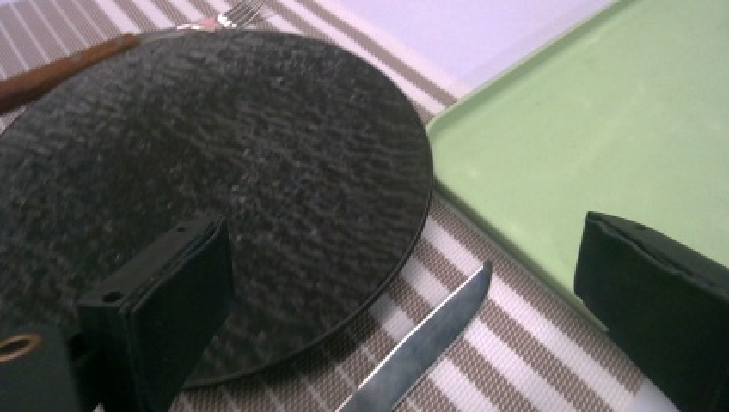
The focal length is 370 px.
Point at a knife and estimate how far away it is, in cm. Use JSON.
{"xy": [422, 342], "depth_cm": 15.6}
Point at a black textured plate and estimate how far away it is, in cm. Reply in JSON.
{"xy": [215, 162], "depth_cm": 19.4}
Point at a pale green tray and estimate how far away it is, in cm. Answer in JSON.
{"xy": [585, 146], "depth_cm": 21.9}
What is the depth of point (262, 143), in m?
0.203
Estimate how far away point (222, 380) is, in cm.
12.5
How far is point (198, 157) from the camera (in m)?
0.195
